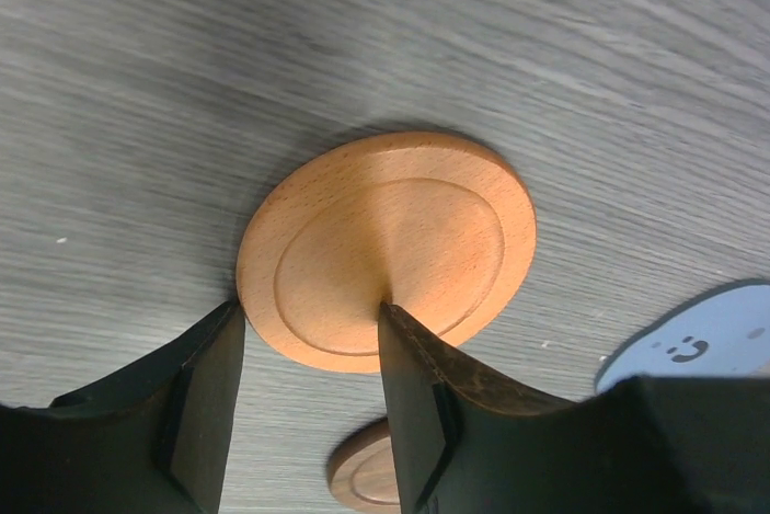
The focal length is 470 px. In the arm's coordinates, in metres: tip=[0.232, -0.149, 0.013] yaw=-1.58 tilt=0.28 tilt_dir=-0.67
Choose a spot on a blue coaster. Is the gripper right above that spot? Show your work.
Blue coaster: at (715, 339)
Going straight down, the gripper lands at: (307, 310)
Gap right in the picture ~ 0.176 m
Gap up in the picture ~ -0.045 m
Picture right, in the arm's axes = (cos(yaw), sin(yaw)) = (cos(-1.58), sin(-1.58)) = (-0.009, -1.000)
Picture up, in the arm's axes = (-sin(yaw), cos(yaw)) = (1.000, -0.009)
Move = gap right * picture right + gap up * picture up = 0.176 * (-0.009, -1.000) + (-0.045) * (1.000, -0.009) = (-0.047, -0.176) m
Goal = tip + move = (0.232, -0.149) + (-0.047, -0.176) = (0.185, -0.325) m
Length of the move = sqrt((-0.047)**2 + (-0.176)**2) = 0.182 m
Lined up (within 0.02 m)? 0.182 >= 0.02, so no
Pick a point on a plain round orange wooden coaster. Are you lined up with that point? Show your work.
Plain round orange wooden coaster: at (397, 224)
Going straight down, the gripper lands at: (307, 310)
Gap right in the picture ~ 0.024 m
Gap up in the picture ~ 0.032 m
Picture right, in the arm's axes = (cos(yaw), sin(yaw)) = (cos(-1.58), sin(-1.58)) = (-0.009, -1.000)
Picture up, in the arm's axes = (-sin(yaw), cos(yaw)) = (1.000, -0.009)
Move = gap right * picture right + gap up * picture up = 0.024 * (-0.009, -1.000) + 0.032 * (1.000, -0.009) = (0.032, -0.024) m
Goal = tip + move = (0.232, -0.149) + (0.032, -0.024) = (0.264, -0.173) m
Length of the move = sqrt(0.032**2 + (-0.024)**2) = 0.040 m
Lined up (within 0.02 m)? 0.040 >= 0.02, so no
